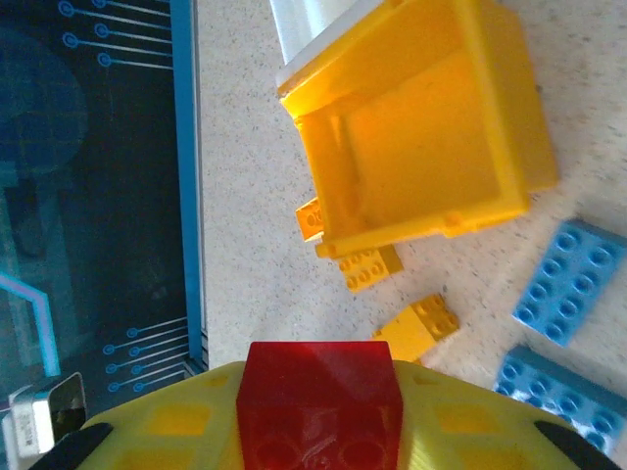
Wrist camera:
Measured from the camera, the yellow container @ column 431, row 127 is 10.5 in away.
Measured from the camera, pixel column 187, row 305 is 28.1 in away.
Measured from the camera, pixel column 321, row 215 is 12.0 in away.
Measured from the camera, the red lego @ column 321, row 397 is 2.9 in away.
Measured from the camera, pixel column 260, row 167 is 17.2 in away.
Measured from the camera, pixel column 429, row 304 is 10.9 in away.
